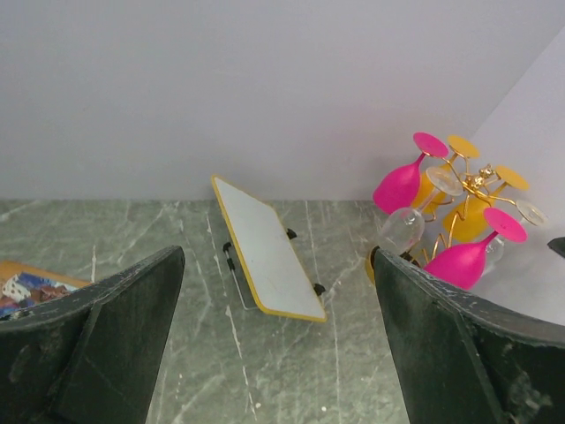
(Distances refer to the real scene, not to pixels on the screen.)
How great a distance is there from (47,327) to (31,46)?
0.565m

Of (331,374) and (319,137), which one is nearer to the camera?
(331,374)

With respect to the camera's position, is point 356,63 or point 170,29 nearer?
point 170,29

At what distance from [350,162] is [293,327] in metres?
0.427

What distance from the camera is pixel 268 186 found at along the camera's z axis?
84.0cm

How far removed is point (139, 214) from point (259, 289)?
343 mm

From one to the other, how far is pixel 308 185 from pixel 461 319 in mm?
807

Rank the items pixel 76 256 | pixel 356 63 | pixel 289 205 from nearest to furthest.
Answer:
pixel 76 256 → pixel 356 63 → pixel 289 205

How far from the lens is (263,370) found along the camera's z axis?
1.890ft

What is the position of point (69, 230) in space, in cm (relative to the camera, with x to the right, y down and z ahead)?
(-39.5, 2.9, 63.7)

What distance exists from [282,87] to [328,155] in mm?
231

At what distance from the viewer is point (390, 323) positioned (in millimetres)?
128

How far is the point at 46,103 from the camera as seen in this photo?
1.758 feet

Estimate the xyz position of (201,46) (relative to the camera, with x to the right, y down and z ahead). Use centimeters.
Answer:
(-12.6, -26.5, 54.2)

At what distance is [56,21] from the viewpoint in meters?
0.460

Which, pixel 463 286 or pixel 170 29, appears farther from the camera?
pixel 463 286

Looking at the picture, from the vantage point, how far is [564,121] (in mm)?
706

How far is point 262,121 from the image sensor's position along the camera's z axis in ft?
2.260

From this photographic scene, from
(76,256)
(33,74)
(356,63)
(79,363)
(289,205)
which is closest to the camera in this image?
(79,363)

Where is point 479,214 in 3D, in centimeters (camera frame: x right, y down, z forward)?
(40.6, 0.0, 70.3)

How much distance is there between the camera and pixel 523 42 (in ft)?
2.361

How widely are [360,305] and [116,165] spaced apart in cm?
57.1

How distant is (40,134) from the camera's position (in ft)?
1.872
